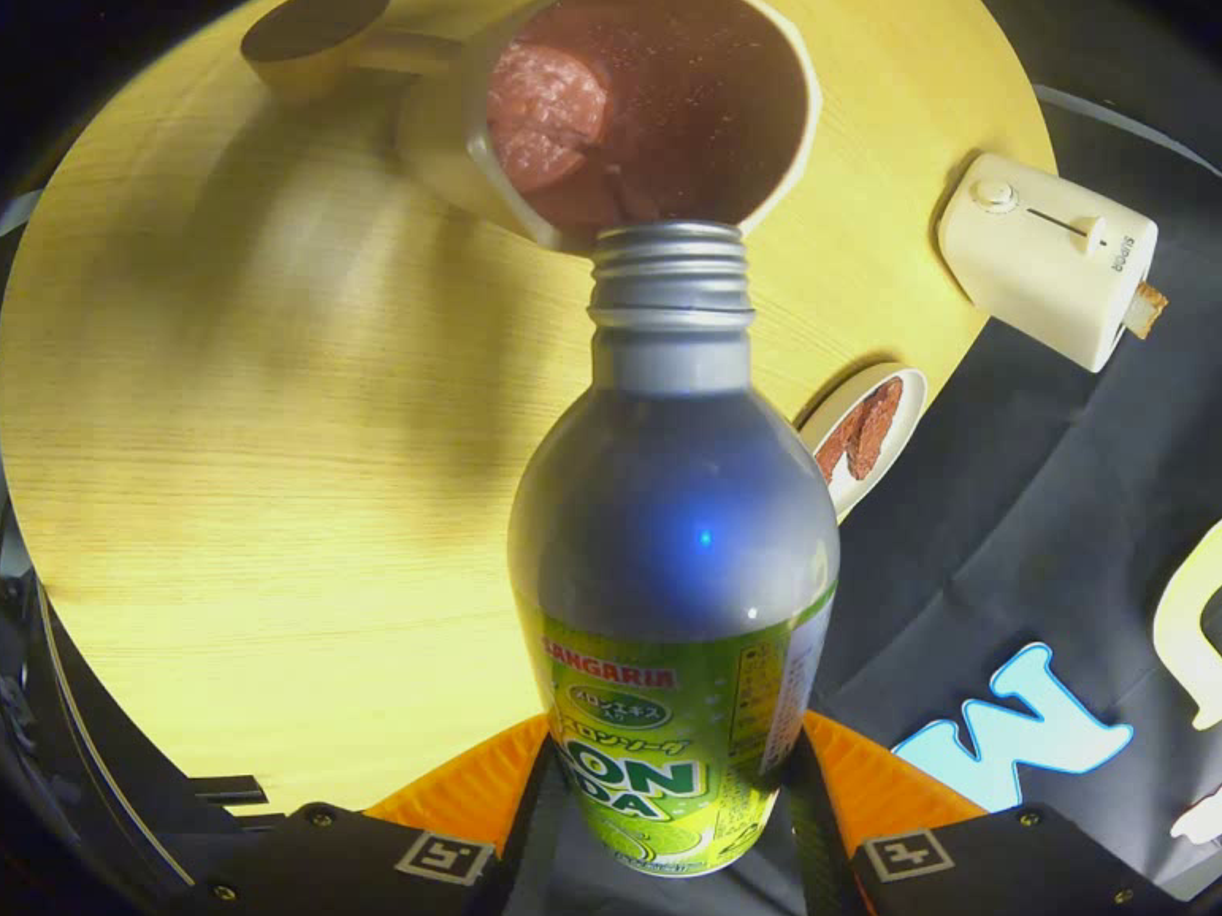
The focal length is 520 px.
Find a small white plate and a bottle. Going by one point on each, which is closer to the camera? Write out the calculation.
Small white plate: pixel (872, 377), depth ≈ 40.1 cm
Bottle: pixel (674, 533), depth ≈ 7.5 cm
Comparison: 7.5 < 40.1
Closer to the camera: bottle
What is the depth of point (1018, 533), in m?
0.600
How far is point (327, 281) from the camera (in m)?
0.153
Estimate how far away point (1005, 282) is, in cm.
31.0
